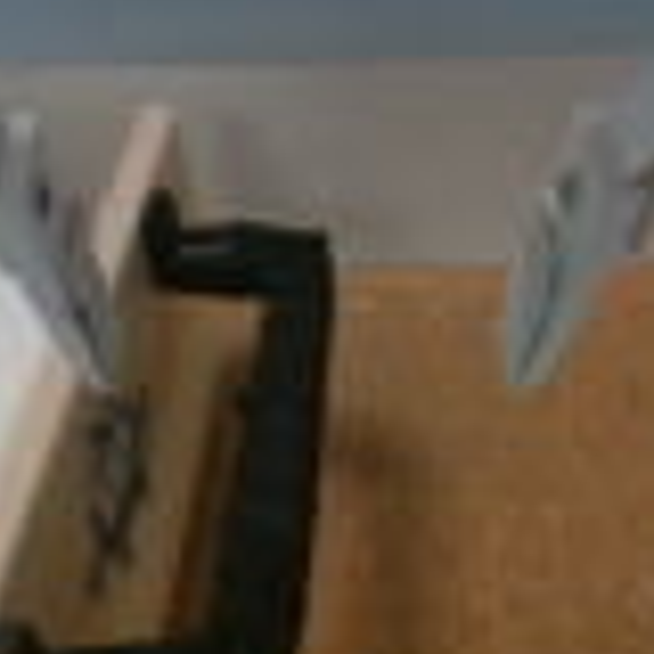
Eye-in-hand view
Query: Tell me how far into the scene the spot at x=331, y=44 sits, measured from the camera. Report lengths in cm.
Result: The camera is 50.6 centimetres from the spot at x=331, y=44.
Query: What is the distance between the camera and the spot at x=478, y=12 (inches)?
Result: Roughly 19.7 inches.
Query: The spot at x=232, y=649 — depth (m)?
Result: About 0.242 metres from the camera.
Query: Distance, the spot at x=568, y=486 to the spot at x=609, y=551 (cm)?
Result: That's roughly 4.1 centimetres.
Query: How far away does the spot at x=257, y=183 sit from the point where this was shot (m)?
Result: It's 0.555 metres away.
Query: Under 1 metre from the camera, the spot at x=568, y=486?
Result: Yep.
